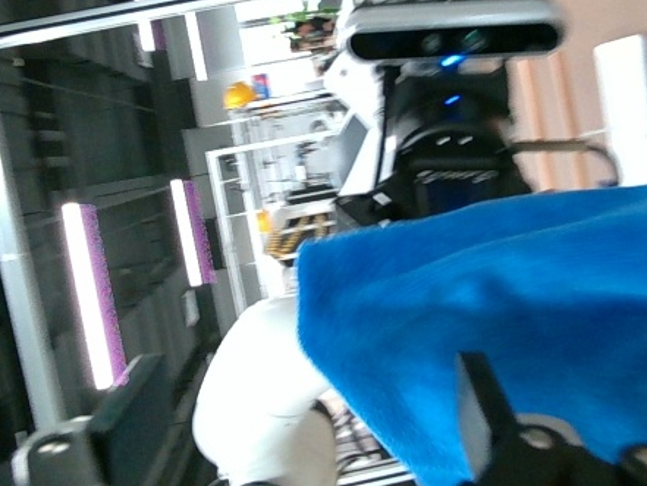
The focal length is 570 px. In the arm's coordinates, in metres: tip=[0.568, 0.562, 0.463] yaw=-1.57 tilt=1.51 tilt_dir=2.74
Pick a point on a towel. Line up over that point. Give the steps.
Towel: at (597, 295)
Going straight down, the gripper lands at: (590, 317)
Gap right in the picture ≈ -0.005 m
Gap up in the picture ≈ -0.001 m
Picture right, in the arm's axes = (cos(yaw), sin(yaw)) = (cos(-1.57), sin(-1.57)) = (0.001, -1.000)
Picture up, in the arm's axes = (-sin(yaw), cos(yaw)) = (1.000, 0.001)
Move = gap right × picture right + gap up × picture up = -0.005 × (0.001, -1.000) + (-0.001) × (1.000, 0.001) = (-0.001, 0.005) m
Target = tip + move = (0.568, 0.562) + (-0.001, 0.005) = (0.567, 0.567) m
Distance to move = √((-0.001)² + 0.005²) = 0.005 m
Lined up already (within 0.02 m)? 0.005 < 0.02, so yes
